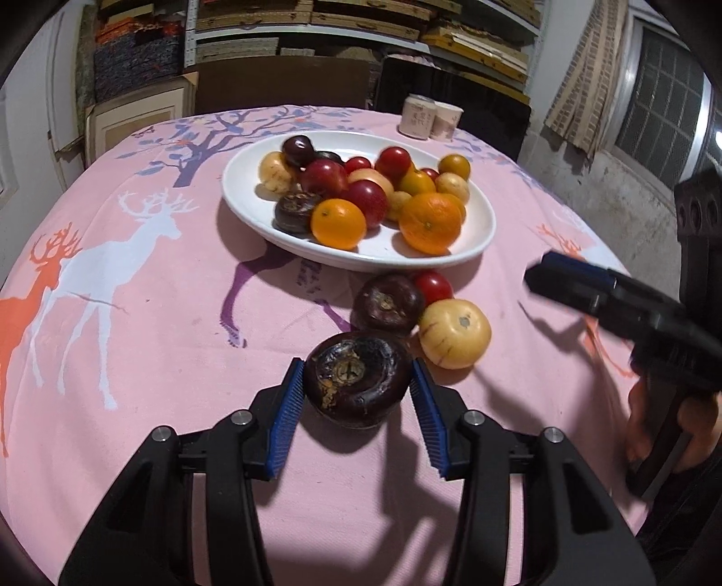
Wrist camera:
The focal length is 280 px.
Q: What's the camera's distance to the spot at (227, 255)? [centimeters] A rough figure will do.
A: The depth is 19 cm.
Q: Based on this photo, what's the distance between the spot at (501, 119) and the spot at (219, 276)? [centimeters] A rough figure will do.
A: About 174 cm apart.
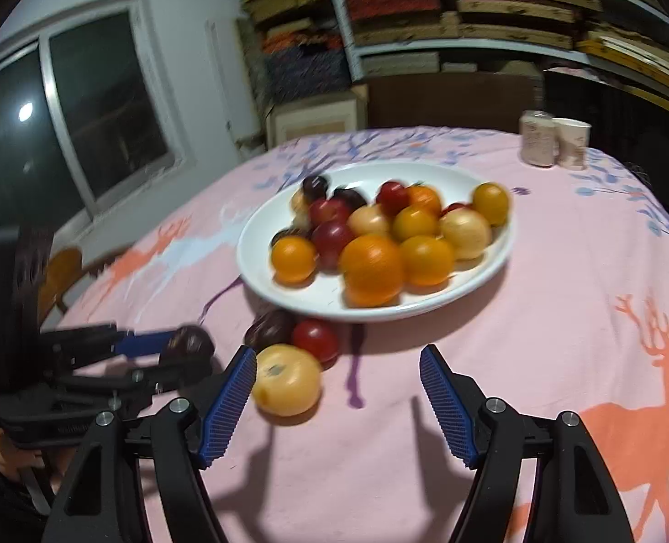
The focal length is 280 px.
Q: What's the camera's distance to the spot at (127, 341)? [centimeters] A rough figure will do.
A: The depth is 16 cm.
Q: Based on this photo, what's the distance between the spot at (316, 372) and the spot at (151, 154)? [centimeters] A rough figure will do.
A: About 152 cm apart.
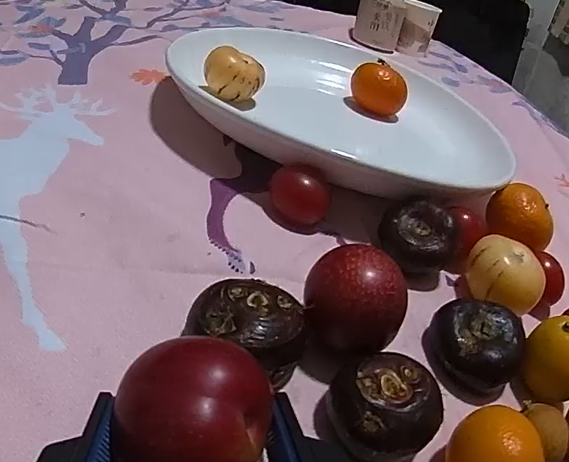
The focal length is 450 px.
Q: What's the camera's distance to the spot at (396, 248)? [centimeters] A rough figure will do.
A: The depth is 21 cm.
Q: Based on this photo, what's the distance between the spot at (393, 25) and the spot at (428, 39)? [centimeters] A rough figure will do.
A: About 8 cm apart.
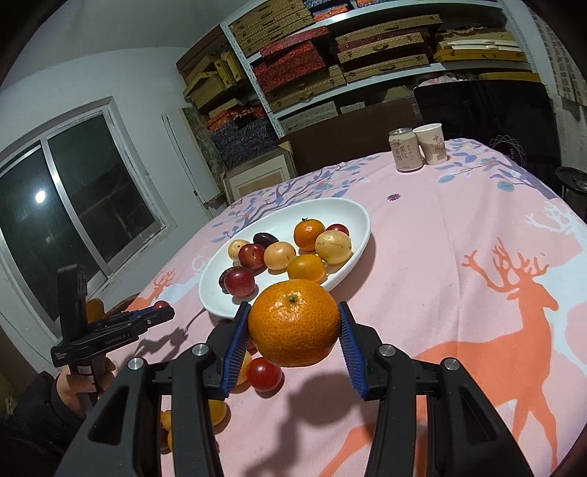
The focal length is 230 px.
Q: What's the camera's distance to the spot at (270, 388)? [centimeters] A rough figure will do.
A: The depth is 16 cm.
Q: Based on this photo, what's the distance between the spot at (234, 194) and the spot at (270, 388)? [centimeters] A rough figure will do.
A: About 169 cm apart.
